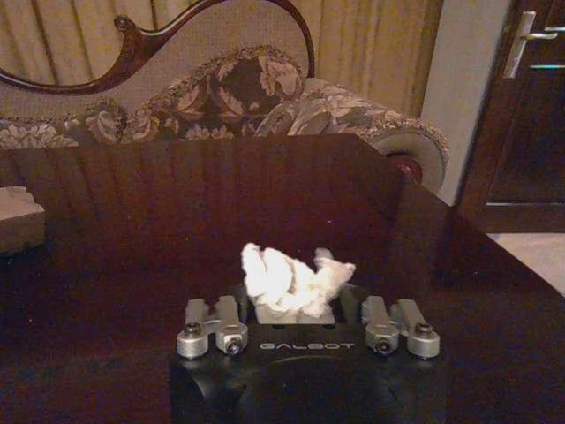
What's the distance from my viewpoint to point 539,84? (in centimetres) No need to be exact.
143 cm
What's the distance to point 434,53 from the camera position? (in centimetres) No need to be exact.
185 cm
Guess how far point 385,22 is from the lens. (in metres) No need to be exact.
2.10 m
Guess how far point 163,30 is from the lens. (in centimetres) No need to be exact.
146 cm
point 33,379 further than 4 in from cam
yes
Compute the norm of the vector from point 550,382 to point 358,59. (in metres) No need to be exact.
2.31 m
